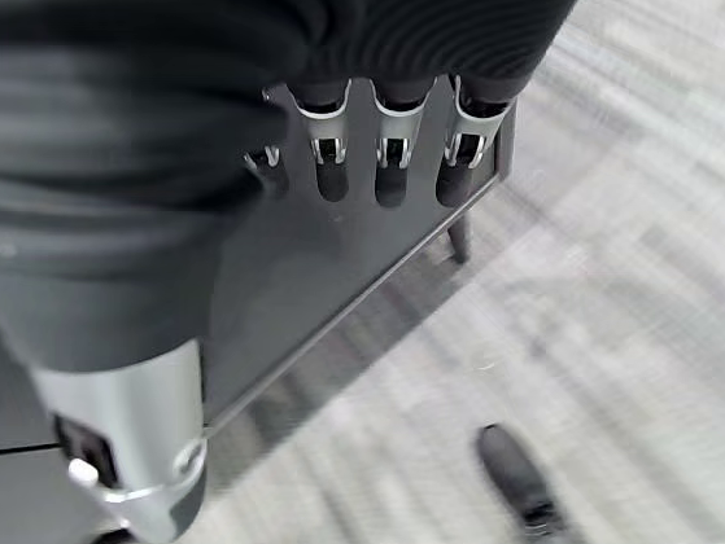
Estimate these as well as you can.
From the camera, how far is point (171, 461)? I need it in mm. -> approx. 83 mm
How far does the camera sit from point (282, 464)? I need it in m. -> approx. 0.598 m
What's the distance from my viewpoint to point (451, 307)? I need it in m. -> approx. 0.608 m
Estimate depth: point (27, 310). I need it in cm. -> approx. 6.0 cm
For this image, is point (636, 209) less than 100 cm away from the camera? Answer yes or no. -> yes
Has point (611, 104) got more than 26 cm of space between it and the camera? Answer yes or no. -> yes
